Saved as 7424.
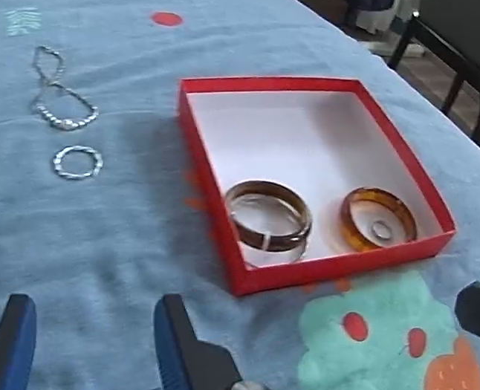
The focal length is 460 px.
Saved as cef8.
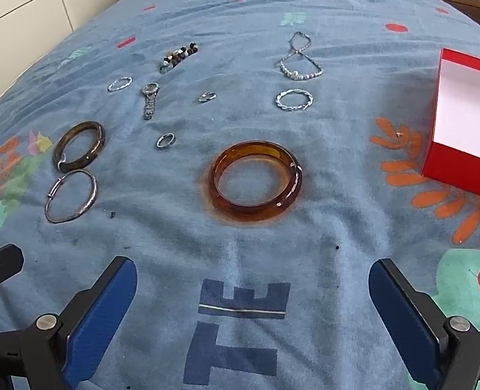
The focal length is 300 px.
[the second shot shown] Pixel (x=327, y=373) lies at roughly 145 mm from the camera.
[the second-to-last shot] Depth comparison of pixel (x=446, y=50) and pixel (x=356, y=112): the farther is pixel (x=446, y=50).
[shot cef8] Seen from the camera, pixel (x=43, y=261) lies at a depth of 227 mm.
